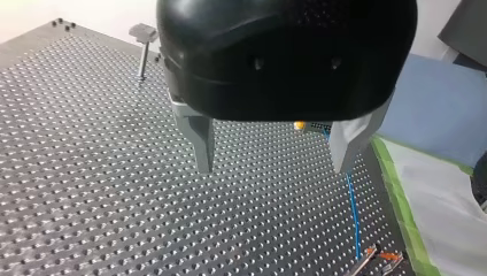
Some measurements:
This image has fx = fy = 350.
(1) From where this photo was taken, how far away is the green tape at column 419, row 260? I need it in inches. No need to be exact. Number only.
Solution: 22
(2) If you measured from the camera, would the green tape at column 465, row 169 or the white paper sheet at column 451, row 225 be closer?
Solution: white paper sheet
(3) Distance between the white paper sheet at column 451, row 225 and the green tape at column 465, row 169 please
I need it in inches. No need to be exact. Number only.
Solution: 13
